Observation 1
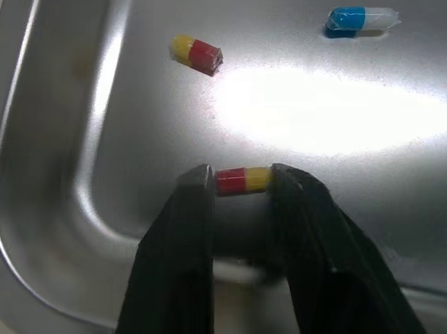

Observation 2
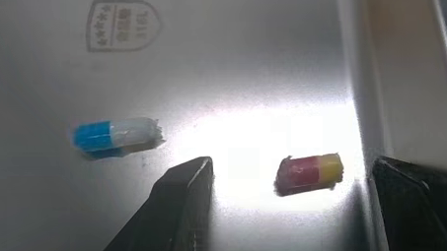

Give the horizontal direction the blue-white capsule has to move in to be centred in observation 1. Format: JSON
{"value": "left"}
